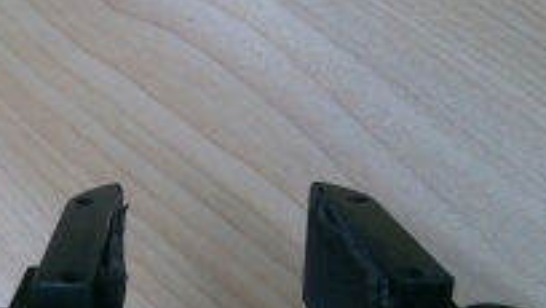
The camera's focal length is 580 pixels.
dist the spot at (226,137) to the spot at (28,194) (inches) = 2.3
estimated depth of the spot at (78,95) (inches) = 6.5
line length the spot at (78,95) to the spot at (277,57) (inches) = 2.3
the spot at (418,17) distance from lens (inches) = 6.7
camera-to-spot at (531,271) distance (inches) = 5.9
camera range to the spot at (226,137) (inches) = 6.3
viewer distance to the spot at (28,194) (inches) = 6.1
